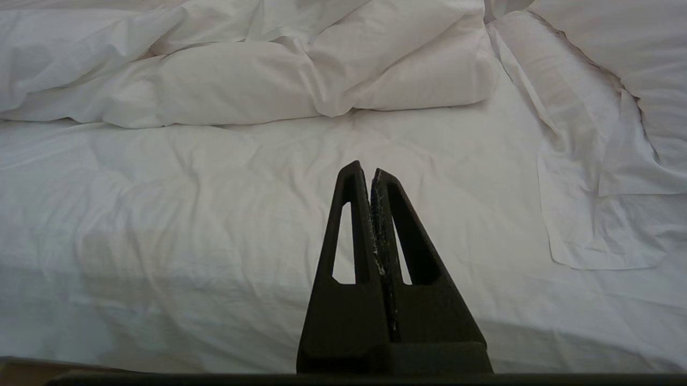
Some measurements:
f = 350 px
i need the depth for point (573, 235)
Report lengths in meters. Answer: That's 0.436 m.
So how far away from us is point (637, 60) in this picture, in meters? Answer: 0.479 m from the camera.
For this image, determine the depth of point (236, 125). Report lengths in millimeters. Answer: Somewhere near 617 mm.
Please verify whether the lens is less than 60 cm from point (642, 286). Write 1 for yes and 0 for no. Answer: 1
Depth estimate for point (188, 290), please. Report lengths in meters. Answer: Roughly 0.423 m from the viewpoint.
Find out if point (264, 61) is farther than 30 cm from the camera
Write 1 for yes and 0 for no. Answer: 1
